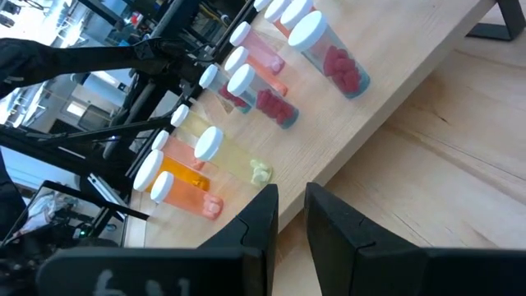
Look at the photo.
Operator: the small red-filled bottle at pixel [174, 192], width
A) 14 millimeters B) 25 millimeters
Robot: B
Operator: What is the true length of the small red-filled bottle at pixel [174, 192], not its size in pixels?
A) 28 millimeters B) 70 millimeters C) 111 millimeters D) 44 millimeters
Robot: B
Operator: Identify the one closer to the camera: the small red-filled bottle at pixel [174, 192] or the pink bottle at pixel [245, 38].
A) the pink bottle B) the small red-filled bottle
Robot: B
